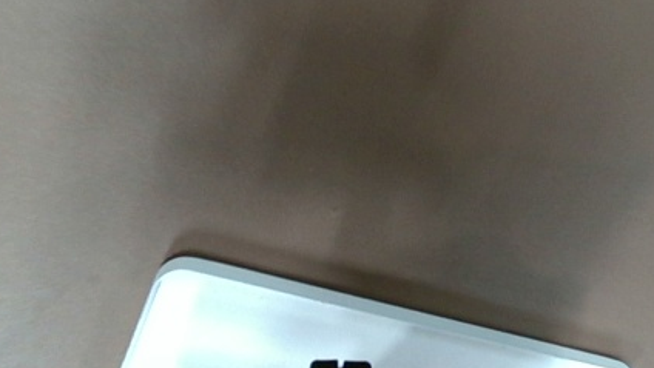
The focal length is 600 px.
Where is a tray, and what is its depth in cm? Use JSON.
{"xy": [249, 334], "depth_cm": 24.1}
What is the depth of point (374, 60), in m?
0.200
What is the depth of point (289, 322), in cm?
24.2
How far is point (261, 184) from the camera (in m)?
0.213
